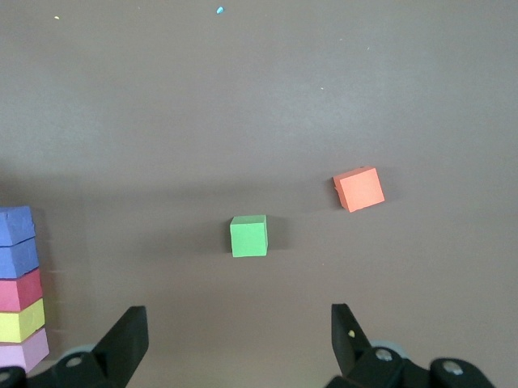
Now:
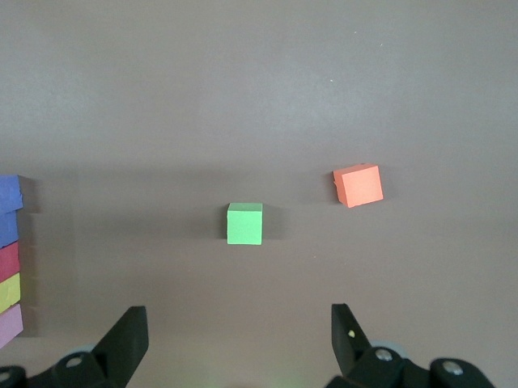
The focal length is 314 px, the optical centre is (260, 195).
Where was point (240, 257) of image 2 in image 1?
[249, 269]
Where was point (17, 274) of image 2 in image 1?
[40, 299]
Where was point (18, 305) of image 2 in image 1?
[43, 329]
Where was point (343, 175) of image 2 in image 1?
[341, 180]
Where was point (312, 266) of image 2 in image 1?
[321, 274]
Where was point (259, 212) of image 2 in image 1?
[262, 224]
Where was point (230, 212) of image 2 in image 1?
[233, 225]
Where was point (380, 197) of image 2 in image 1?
[382, 199]
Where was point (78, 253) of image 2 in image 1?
[94, 276]
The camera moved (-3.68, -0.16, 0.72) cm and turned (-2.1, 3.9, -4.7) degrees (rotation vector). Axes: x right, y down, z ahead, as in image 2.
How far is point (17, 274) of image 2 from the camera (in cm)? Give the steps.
In image 1: (40, 299)
Lens distortion: small
Without the rotation = (40, 299) rotated by (2.1, -3.9, 4.7) degrees = (1, 272)
Parallax in x = 1 - 17 = -16 px
Pixels from centre = 1 - 260 = -259 px
Depth = (focal length * move right - pixels from centre * move ahead) / parallax = (314 * (-3.68) - (-259) * 0.72) / (-16) = (-1155.52 - (-186.48)) / (-16) = -969.04 / (-16) = 60.6 cm
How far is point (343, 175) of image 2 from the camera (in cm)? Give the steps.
In image 1: (341, 180)
Lens distortion: small
Without the rotation = (341, 180) rotated by (2.1, -3.9, 4.7) degrees = (320, 175)
Parallax in x = 320 - 343 = -23 px
Pixels from centre = 320 - 260 = 60 px
Depth = (focal length * move right - pixels from centre * move ahead) / parallax = (314 * (-3.68) - 60 * 0.72) / (-23) = (-1155.52 - 43.2) / (-23) = -1198.72 / (-23) = 52.1 cm
